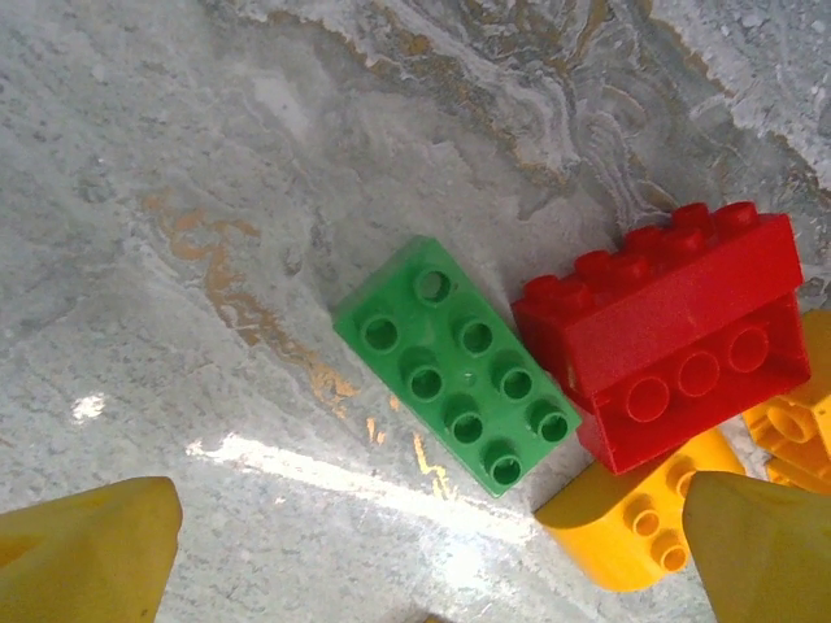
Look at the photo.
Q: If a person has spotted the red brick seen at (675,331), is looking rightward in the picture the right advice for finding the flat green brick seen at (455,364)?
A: No.
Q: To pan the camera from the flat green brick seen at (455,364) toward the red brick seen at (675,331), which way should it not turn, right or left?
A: Left.
